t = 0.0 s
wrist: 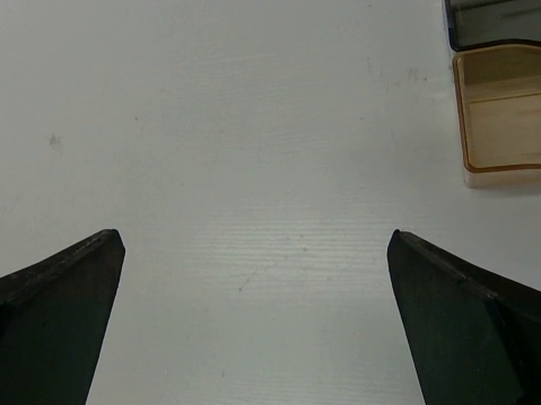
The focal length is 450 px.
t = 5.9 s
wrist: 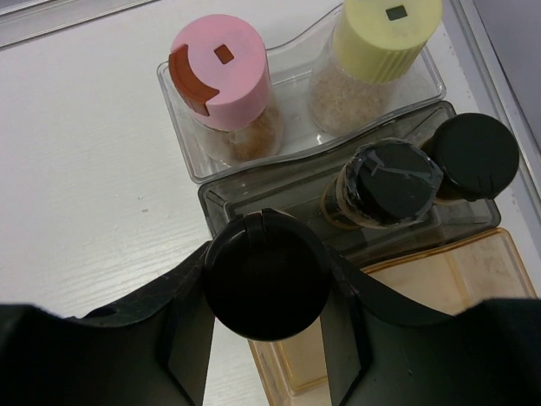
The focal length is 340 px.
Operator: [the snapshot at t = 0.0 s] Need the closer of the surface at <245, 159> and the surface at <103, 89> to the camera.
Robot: the surface at <245, 159>
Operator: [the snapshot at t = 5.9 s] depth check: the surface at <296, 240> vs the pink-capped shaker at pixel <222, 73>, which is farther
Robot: the pink-capped shaker at pixel <222, 73>
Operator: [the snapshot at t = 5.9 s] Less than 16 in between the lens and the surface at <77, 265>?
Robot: yes
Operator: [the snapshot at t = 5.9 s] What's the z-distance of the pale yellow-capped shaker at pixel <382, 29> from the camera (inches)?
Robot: approximately 6.2 in
